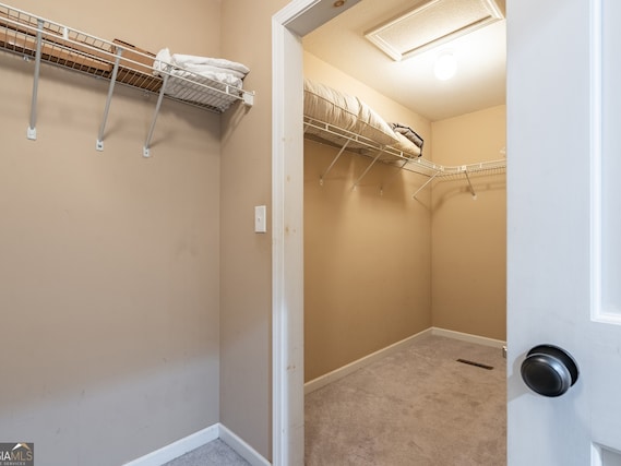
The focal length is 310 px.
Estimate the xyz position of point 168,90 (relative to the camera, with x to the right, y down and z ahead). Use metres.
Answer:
(-0.65, -0.66, 1.43)

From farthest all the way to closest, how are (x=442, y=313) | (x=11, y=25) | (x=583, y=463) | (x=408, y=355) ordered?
(x=442, y=313), (x=408, y=355), (x=11, y=25), (x=583, y=463)

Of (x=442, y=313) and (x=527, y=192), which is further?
(x=442, y=313)

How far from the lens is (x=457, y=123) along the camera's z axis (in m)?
3.41

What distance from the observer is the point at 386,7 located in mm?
1780

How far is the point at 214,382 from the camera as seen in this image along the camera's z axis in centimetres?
167

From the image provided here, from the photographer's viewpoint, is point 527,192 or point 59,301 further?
point 59,301

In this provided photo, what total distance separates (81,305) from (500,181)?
3.43 meters

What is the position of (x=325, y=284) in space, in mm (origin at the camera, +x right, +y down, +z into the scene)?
(118, 393, 2364)

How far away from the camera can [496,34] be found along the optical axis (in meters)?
2.01

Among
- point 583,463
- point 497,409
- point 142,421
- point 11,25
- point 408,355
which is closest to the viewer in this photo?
point 583,463

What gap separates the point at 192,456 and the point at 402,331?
2.17 metres

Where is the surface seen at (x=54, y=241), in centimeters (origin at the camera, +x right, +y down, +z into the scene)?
(-102, 3, 124)

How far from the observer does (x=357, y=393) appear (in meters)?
2.20

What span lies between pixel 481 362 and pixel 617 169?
2.81 m

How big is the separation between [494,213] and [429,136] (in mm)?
1153

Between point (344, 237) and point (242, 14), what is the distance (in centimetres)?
161

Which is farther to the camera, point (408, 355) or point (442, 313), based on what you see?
point (442, 313)

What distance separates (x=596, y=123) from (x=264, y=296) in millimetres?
1239

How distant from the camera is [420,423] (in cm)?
182

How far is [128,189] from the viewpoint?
4.62ft

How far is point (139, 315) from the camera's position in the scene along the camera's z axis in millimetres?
1438

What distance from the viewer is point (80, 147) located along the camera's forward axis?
129cm
